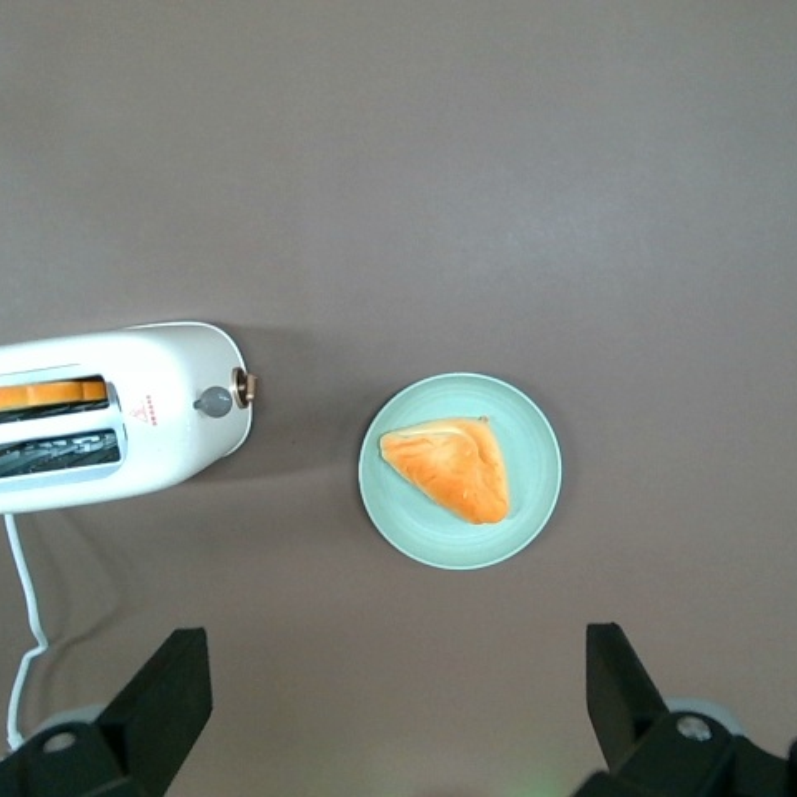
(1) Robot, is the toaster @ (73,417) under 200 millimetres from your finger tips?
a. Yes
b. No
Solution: b. No
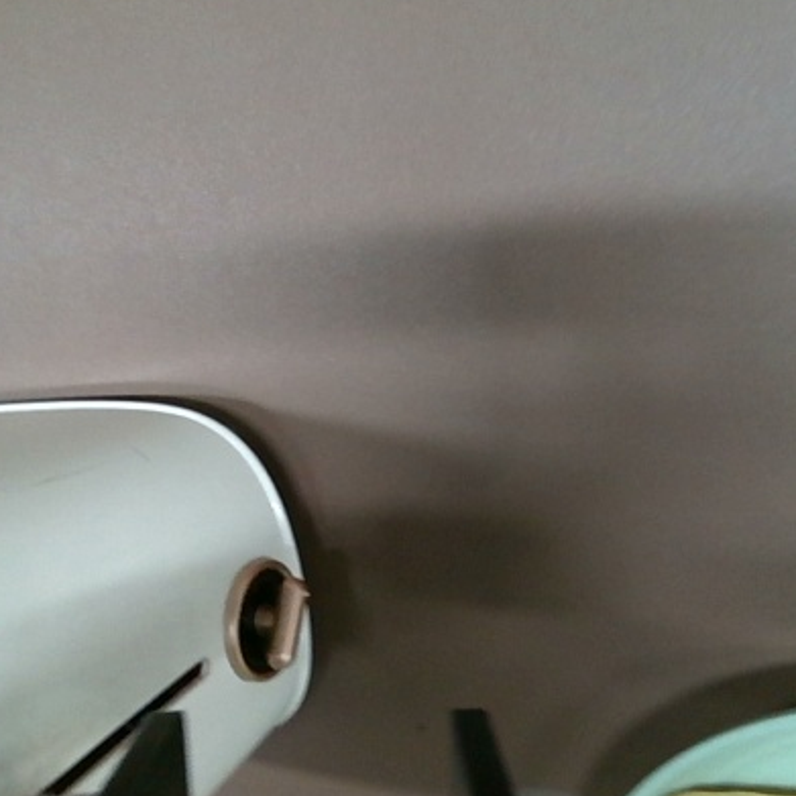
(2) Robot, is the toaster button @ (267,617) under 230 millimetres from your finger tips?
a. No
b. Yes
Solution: b. Yes
